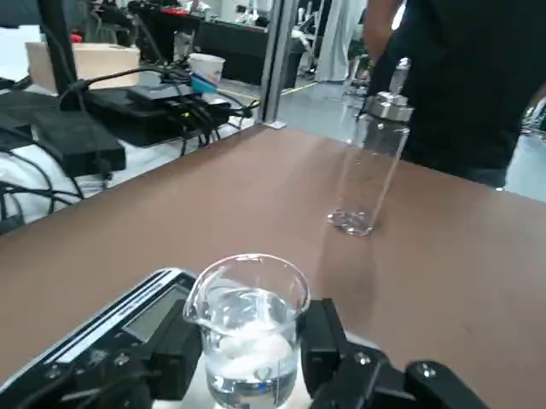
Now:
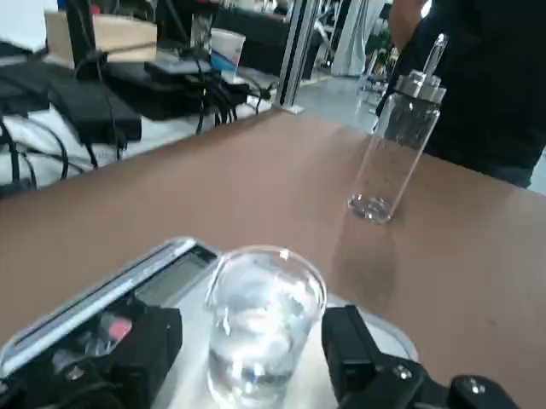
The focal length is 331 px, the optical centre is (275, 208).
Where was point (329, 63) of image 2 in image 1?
[313, 70]
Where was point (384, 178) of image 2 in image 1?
[361, 193]
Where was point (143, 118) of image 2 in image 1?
[127, 146]
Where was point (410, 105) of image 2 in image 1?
[379, 125]
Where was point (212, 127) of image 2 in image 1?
[195, 149]
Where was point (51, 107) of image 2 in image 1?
[35, 142]
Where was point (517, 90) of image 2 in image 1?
[486, 97]
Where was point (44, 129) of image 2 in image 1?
[30, 164]
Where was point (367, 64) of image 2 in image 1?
[350, 69]
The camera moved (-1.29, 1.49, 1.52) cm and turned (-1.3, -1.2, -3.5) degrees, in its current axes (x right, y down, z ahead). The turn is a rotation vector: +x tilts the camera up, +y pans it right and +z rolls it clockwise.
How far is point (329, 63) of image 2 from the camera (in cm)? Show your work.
In image 1: (313, 70)
Lens distortion: small
Corrected for the turn = (313, 70) rotated by (1.3, 1.2, 3.5) degrees = (329, 64)
Parallax in y = 64 - 63 = 1 px, too small to triangulate
Depth by eye ≈ 596.3 cm
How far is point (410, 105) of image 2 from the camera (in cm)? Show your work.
In image 1: (379, 125)
Lens distortion: small
Corrected for the turn = (379, 125) rotated by (1.3, 1.2, 3.5) degrees = (392, 123)
Parallax in x = 392 - 410 = -18 px
Pixels from centre = 392 - 275 = 117 px
Depth = (focal length × move right - pixels from centre × move ahead) / parallax = (331 × (-1.29) - 117 × 1.52) / (-18) = (-426.99 - 177.84) / (-18) = -604.83 / (-18) = 33.6 cm
